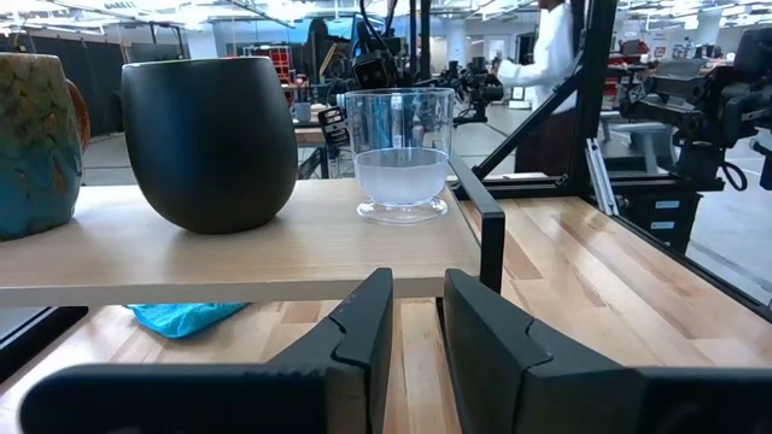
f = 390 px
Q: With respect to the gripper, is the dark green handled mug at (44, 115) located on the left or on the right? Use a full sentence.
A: Measured against the claw, the dark green handled mug at (44, 115) lies left.
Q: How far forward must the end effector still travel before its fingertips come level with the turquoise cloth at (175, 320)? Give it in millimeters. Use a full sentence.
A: Ignoring sideways offset, the turquoise cloth at (175, 320) is ahead of the fingertips along the gripper's pointing direction by 241 millimeters.
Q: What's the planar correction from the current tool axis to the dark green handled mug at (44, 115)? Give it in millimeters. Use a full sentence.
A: To line the gripper up with the dark green handled mug at (44, 115) in its own frame, it should move 229 millimeters to the left and 35 millimeters up.
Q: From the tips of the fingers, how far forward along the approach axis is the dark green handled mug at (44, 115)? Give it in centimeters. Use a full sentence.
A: Along the gripper's pointing direction, the dark green handled mug at (44, 115) lies ahead of the fingertips by 15.6 centimeters.
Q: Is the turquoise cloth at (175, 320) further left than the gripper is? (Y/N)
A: Y
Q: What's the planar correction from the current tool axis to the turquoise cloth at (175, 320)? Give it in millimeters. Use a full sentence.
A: The sideways and vertical offset from the gripper's axis to the turquoise cloth at (175, 320) is 229 millimeters to the left and 176 millimeters down.
